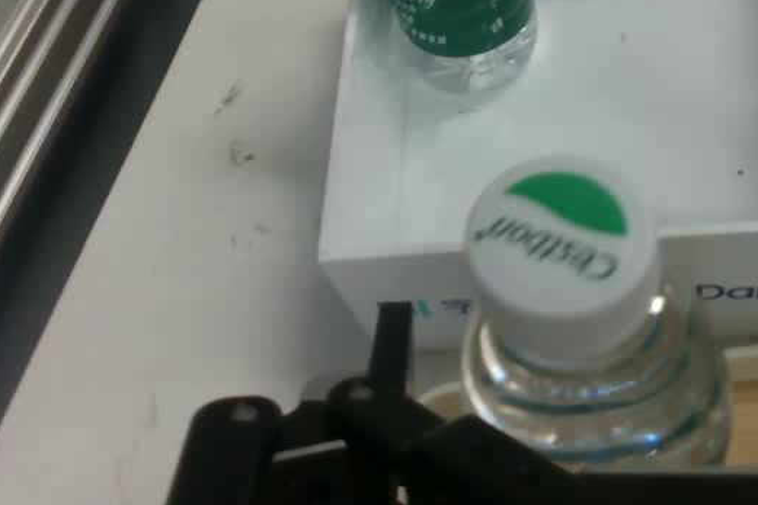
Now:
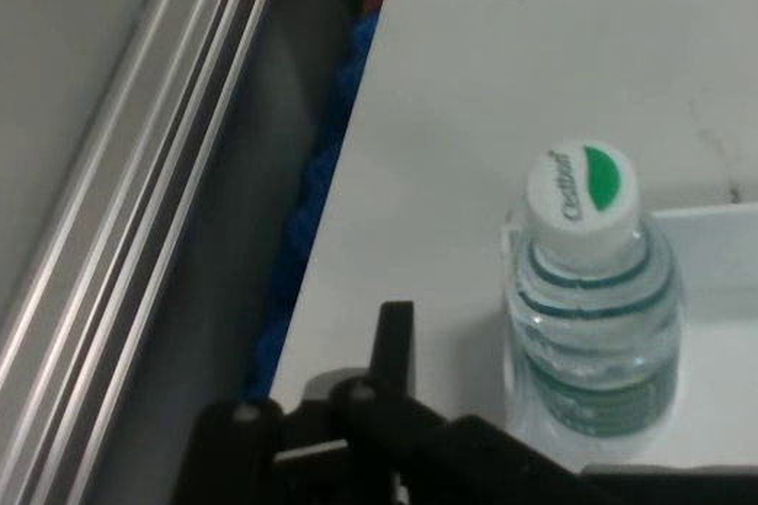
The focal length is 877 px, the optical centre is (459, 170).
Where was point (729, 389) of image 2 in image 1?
[589, 42]
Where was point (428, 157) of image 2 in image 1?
out of view
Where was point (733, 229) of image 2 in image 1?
out of view
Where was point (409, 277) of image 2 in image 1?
out of view
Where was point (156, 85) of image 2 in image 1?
out of view
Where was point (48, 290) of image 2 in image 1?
out of view
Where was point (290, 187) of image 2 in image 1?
hidden
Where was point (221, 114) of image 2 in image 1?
out of view
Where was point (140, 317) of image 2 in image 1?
[69, 79]
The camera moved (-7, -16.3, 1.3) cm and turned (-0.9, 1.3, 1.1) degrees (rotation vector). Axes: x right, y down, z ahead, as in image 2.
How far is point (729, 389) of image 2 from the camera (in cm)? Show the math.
Same point in image 1: (589, 42)
Lens distortion: small
With the camera's turn undone = (589, 42) rotated by (0.9, -1.3, -1.1) degrees = (566, 26)
Shift in y = 26 - 389 = -363 px
Pixels from centre = 26 - 170 = -144 px
Depth = (focal length * move down - pixels from centre * move ahead) / shift = (877 * (-16.3) - (-144) * 1.3) / (-363) = (-14295.1 - (-187.2)) / (-363) = -14107.9 / (-363) = 38.9 cm
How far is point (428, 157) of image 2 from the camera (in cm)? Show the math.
Same point in image 1: out of view, so can't triangulate
Estimated depth ~ 49.6 cm
